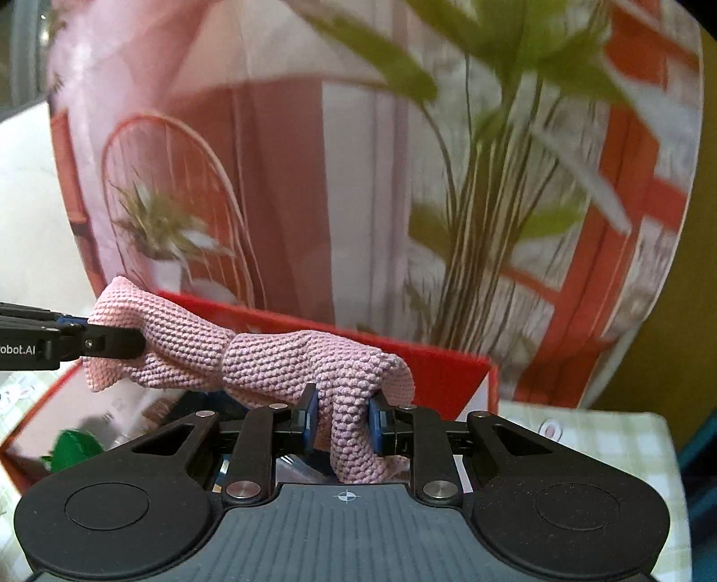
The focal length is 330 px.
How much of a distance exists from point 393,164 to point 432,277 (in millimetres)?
145

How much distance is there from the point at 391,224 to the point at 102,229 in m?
0.66

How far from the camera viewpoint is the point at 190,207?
1.420 ft

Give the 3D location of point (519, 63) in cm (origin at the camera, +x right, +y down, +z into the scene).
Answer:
(16.1, -22.6, 20.7)

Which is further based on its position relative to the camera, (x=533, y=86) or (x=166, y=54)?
(x=166, y=54)

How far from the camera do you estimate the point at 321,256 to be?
423 millimetres

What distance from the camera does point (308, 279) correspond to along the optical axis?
45.1cm

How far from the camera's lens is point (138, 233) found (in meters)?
0.52

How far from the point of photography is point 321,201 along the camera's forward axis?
1.223ft

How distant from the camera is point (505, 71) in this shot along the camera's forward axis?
0.22 m

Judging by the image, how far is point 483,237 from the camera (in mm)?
336

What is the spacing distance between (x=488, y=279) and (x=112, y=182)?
66.2 cm

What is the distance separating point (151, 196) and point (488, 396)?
537 millimetres

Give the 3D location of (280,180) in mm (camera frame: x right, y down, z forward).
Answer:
(-72, -156, 369)

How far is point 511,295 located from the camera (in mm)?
358

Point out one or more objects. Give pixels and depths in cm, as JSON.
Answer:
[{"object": "open red box", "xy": [453, 376], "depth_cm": 22.5}]

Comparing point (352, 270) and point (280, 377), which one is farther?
point (352, 270)

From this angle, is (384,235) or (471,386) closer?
(471,386)
